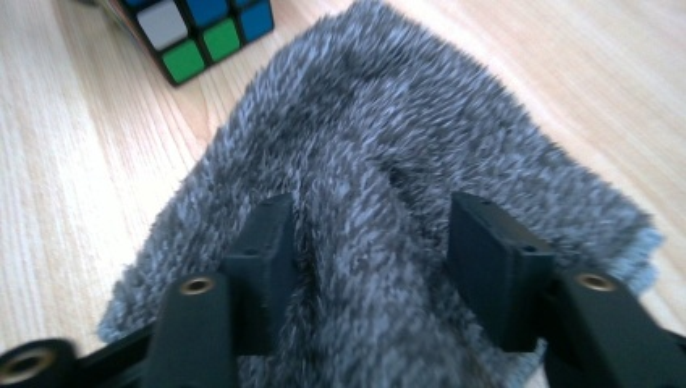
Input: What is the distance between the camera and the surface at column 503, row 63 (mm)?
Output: It's about 159 mm away.
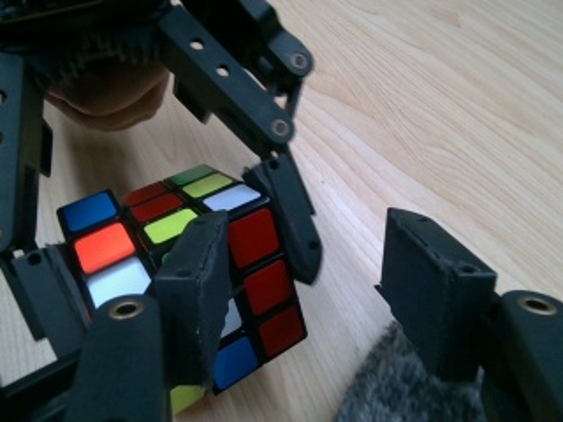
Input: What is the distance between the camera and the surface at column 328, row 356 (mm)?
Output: It's about 158 mm away.
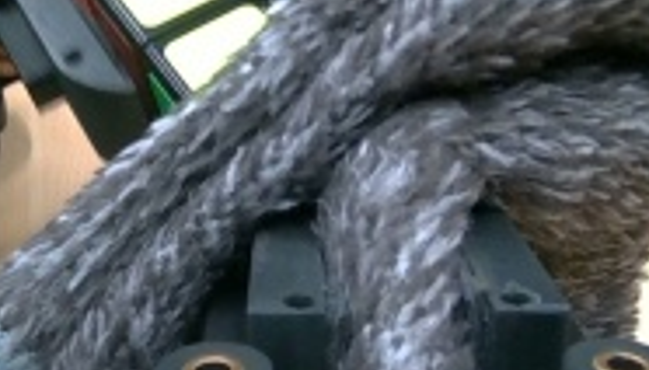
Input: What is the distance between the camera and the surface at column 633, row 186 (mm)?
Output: It's about 95 mm away.
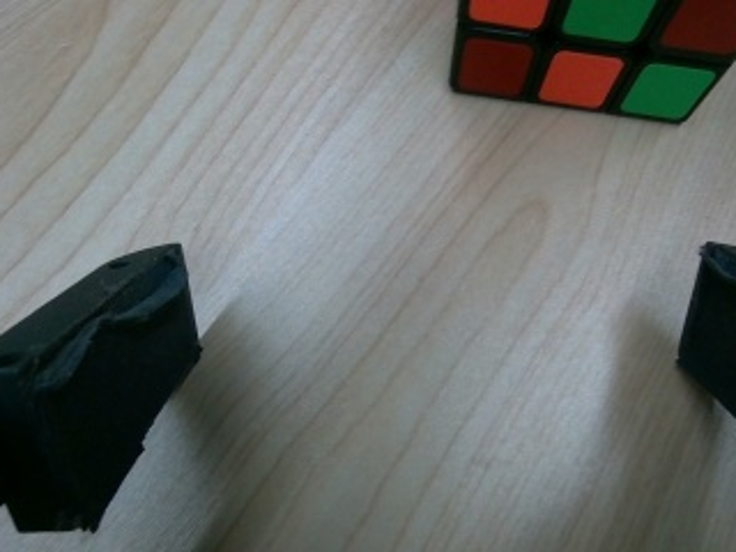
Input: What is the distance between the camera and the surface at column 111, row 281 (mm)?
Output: It's about 73 mm away.
